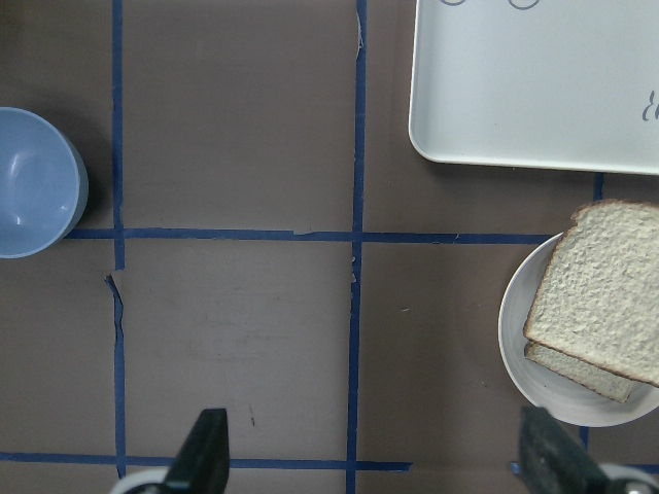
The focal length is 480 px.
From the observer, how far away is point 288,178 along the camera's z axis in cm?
47.9

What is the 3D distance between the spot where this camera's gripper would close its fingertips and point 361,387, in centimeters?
34.4

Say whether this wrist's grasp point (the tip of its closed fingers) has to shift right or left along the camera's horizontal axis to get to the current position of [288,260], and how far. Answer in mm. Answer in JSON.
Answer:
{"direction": "left", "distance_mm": 56}

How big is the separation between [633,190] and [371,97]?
11.03 inches

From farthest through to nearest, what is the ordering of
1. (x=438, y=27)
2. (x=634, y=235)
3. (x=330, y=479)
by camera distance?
(x=330, y=479)
(x=438, y=27)
(x=634, y=235)

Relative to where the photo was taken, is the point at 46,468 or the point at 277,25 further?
the point at 46,468

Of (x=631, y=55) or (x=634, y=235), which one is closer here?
(x=634, y=235)

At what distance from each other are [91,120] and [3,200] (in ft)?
0.387

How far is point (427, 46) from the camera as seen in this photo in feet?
1.538

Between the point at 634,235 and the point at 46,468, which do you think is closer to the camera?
the point at 634,235

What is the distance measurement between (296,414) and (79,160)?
0.328 m

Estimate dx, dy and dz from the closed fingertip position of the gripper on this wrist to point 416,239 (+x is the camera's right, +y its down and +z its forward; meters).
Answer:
(0.073, -0.067, 0.322)

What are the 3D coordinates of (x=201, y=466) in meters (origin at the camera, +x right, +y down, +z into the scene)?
(-0.032, 0.054, 0.118)

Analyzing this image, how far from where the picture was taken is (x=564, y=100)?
47.2cm

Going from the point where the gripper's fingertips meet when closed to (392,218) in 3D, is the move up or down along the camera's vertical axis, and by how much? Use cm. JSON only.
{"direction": "up", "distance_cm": 8.8}

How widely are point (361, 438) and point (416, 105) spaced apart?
0.344 meters

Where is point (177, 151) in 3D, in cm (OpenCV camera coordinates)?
(-15.5, -9.7, 47.8)

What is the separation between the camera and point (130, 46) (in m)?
0.472

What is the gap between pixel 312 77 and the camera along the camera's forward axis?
473 mm

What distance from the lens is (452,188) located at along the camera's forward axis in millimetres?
479

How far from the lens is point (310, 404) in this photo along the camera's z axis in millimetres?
494

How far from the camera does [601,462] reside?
0.497m

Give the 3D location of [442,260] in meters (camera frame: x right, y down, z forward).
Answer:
(0.111, 0.012, 0.484)

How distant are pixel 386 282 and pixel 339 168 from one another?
0.410 ft

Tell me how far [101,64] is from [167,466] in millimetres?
417

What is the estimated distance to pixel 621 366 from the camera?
1.396 ft

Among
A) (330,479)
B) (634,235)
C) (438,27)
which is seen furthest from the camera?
(330,479)
